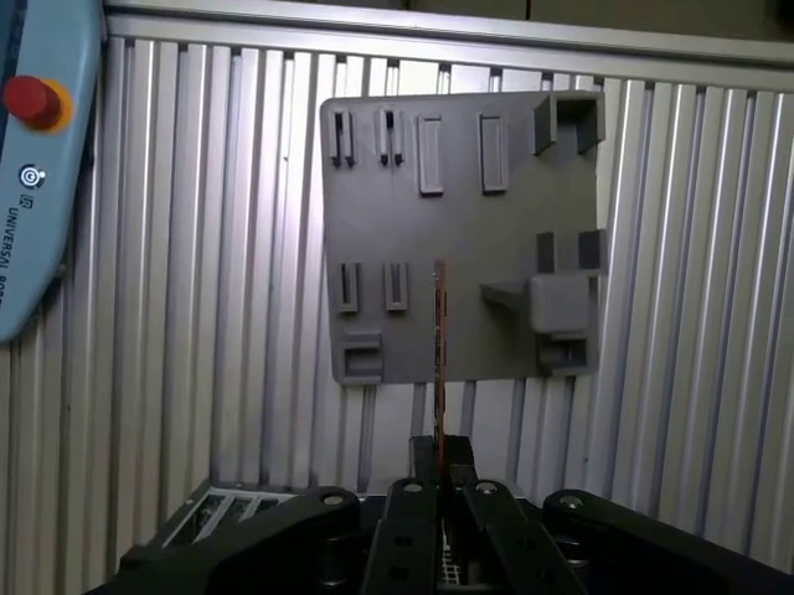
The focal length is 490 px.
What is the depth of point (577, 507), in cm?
11.2
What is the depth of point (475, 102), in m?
0.362
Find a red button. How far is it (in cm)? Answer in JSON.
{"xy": [31, 99], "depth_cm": 31.4}
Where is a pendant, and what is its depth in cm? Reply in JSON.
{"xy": [39, 185], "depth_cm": 33.7}
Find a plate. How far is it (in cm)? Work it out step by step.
Pixel: (459, 163)
Edges: (462, 95), (468, 382)
Span in pixels = sqrt((468 - 462)**2 + (382 - 95)**2) = 287 px
True span ~ 21.6 cm
Depth = focal length * true span / span in pixels = 490 * 21.6 / 287 = 36.9 cm
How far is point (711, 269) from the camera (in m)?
0.380
